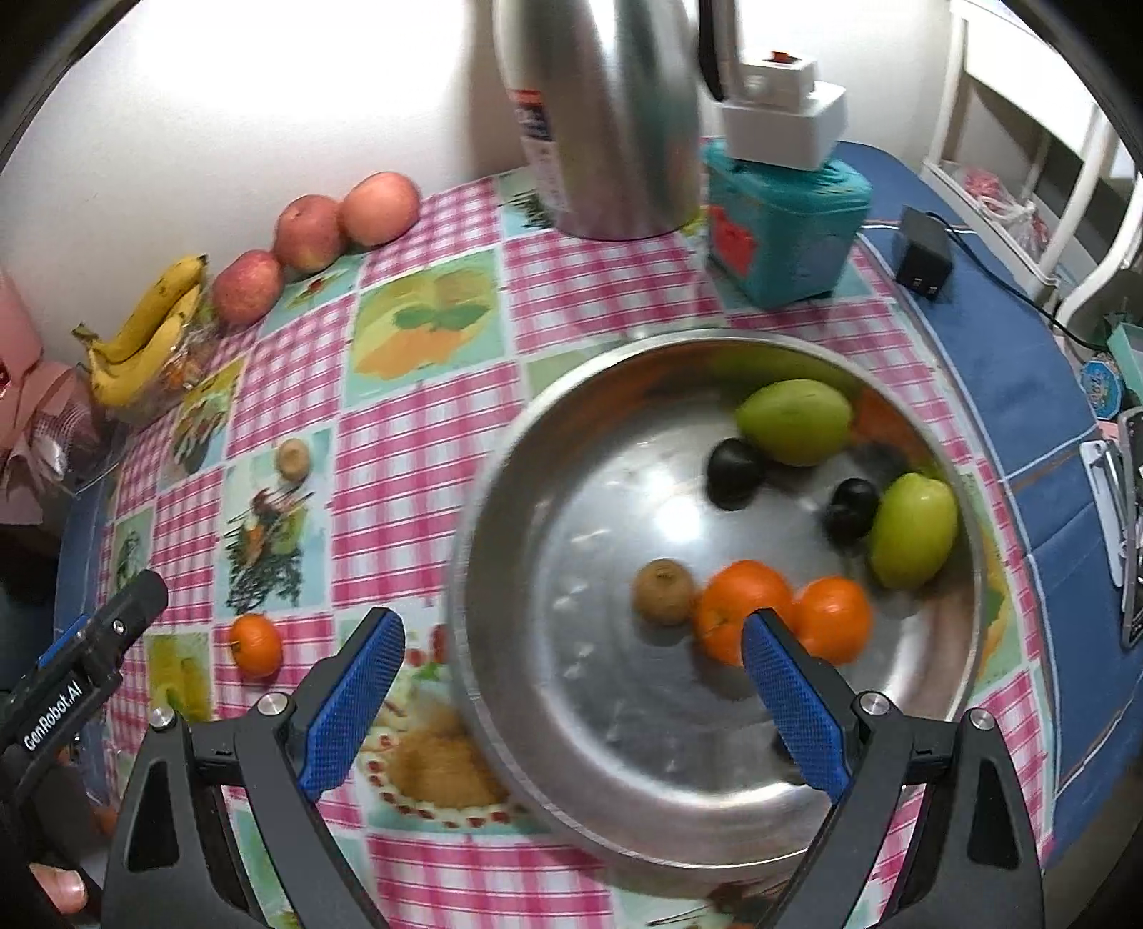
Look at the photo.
How wide is the brown kiwi at (665,592), for grasping purposes? I need it in cm. Round it.

roughly 3 centimetres

Tell me how far into the scene the steel bowl at (722,808) sits, measured from the camera. I need it in cm. Round it.

14 centimetres or so.

If I'm looking through this camera, how far away is the brown kiwi at (665,592)? I need it in cm. Round it.

Estimated at 17 centimetres.

